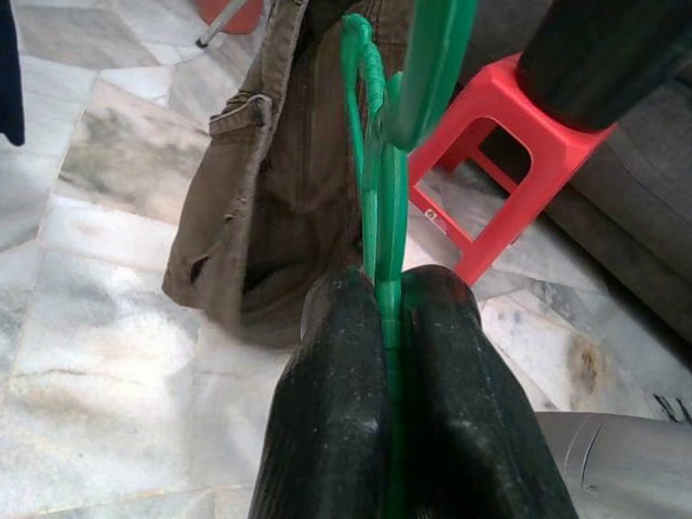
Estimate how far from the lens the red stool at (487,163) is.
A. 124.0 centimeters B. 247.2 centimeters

A

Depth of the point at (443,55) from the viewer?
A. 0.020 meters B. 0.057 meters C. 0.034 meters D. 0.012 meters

B

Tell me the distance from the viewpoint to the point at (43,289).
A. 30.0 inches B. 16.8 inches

A

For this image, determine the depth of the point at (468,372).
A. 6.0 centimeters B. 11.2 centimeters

A

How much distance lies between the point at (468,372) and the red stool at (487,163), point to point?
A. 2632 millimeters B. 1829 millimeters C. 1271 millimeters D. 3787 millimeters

C

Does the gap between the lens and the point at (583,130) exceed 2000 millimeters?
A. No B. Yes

A

